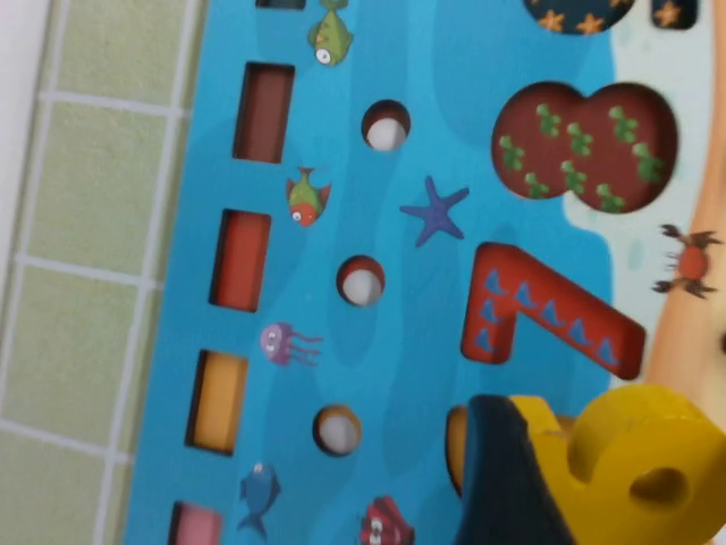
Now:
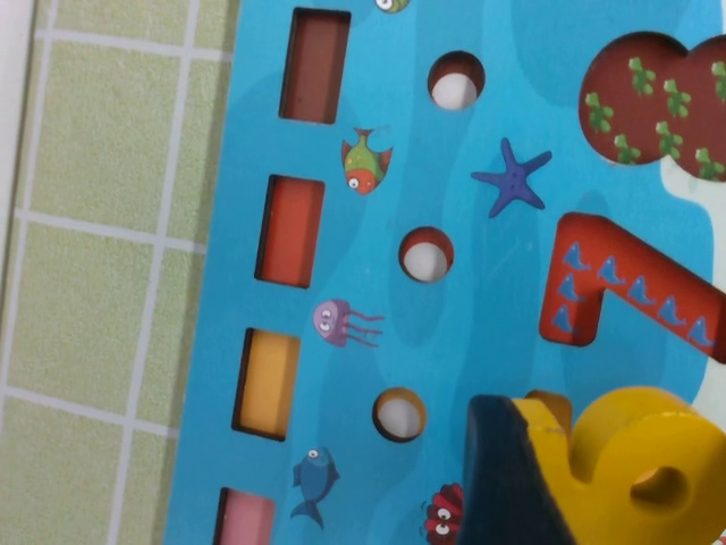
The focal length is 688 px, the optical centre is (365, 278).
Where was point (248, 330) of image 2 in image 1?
[202, 352]
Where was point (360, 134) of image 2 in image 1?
[302, 172]
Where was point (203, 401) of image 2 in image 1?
[159, 419]
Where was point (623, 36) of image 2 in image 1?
[530, 85]
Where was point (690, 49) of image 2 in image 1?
[588, 96]
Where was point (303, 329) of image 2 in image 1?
[251, 350]
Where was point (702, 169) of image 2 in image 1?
[603, 203]
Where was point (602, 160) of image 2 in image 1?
[513, 195]
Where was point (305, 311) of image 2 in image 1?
[253, 333]
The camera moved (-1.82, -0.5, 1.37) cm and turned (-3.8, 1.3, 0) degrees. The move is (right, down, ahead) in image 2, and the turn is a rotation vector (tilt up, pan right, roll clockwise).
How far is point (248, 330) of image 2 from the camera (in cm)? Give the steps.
In image 1: (202, 352)
Lens distortion: small
Without the rotation = (202, 352) rotated by (3.8, -1.3, 0) degrees = (186, 306)
Disparity in x = 186 - 248 = -62 px
Pixels from centre = 186 - 365 = -179 px
Depth = (focal length × move right - pixels from centre × move ahead) / disparity = (688 × (-1.82) - (-179) × 1.37) / (-62) = (-1252.16 - (-245.23)) / (-62) = -1006.93 / (-62) = 16.2 cm
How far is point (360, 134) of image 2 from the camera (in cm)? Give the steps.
In image 1: (302, 172)
Lens distortion: small
Without the rotation = (302, 172) rotated by (3.8, -1.3, 0) degrees = (285, 124)
Disparity in x = 285 - 360 = -75 px
Pixels from centre = 285 - 365 = -80 px
Depth = (focal length × move right - pixels from centre × move ahead) / disparity = (688 × (-1.82) - (-80) × 1.37) / (-75) = (-1252.16 - (-109.6)) / (-75) = -1142.56 / (-75) = 15.2 cm
